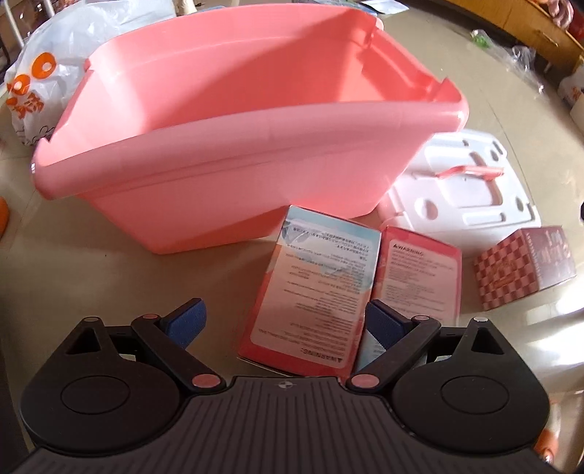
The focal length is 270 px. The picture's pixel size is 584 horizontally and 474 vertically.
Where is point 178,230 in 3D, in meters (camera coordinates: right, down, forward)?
(-0.082, -0.005, 0.197)

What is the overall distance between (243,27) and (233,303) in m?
0.259

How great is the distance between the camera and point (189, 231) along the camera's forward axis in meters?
0.204

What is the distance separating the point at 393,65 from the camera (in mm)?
176

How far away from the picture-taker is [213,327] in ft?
0.711

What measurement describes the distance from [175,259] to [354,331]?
17.3 cm

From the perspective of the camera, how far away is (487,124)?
0.371 meters

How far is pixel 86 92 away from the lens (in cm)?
14.3

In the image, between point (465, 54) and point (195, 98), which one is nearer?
point (195, 98)

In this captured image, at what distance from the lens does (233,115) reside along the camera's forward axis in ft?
0.346

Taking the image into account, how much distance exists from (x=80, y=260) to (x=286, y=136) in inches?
10.46

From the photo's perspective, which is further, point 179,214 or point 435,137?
point 435,137

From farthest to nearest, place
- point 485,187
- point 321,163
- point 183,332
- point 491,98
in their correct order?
point 491,98 > point 485,187 > point 321,163 > point 183,332

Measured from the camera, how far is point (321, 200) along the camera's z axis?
20.9 centimetres

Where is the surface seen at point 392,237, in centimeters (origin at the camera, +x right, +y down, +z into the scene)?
(7.7, 0.0, 18.4)

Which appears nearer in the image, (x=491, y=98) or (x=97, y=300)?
(x=97, y=300)

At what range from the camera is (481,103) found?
0.405m

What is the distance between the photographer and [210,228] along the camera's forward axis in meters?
0.206

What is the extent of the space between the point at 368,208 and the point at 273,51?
186 mm

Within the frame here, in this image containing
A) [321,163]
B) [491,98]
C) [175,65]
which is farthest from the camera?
[491,98]

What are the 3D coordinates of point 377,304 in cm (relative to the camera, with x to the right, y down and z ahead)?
(4.6, 3.3, 12.6)

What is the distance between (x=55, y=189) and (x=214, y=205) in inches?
4.08

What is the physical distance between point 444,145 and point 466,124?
13.1cm
